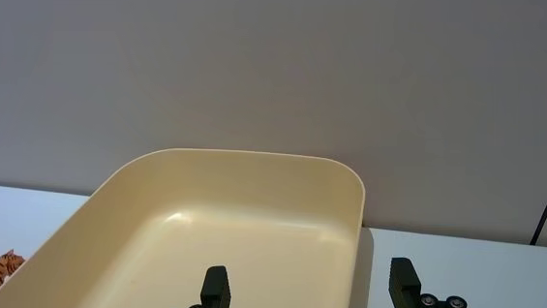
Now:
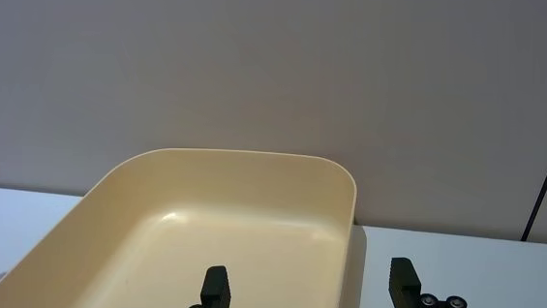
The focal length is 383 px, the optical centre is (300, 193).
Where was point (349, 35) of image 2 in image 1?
[361, 36]
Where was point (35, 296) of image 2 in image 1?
[40, 297]
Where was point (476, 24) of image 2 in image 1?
[490, 26]
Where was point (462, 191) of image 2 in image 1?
[471, 194]
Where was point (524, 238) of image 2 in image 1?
[533, 242]
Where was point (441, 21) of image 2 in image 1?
[455, 23]
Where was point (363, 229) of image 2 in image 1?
[370, 231]
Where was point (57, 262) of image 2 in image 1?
[63, 263]
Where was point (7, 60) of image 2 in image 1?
[13, 58]
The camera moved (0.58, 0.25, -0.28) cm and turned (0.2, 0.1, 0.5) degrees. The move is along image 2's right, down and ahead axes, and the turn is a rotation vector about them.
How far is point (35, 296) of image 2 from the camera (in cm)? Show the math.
Same point in image 1: (40, 297)
Lens distortion: small
With the camera's turn undone = (40, 297) rotated by (-0.2, -0.1, -0.5) degrees = (40, 301)
Disparity in x = 40 − 35 = 5 px, too small to triangulate
Depth ≈ 30.4 cm
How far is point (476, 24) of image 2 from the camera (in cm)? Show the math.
Same point in image 1: (490, 26)
Lens distortion: small
With the camera's turn undone = (490, 26) rotated by (-0.2, -0.1, -0.5) degrees = (487, 26)
Disparity in x = 487 − 476 = 11 px
Pixels from centre = 487 − 300 = 187 px
Depth = (focal length × move right − pixels from centre × move ahead) / disparity = (383 × 0.58 − 187 × (-0.28)) / 11 = (222.14 − (-52.36)) / 11 = 274.5 / 11 = 25.0 cm
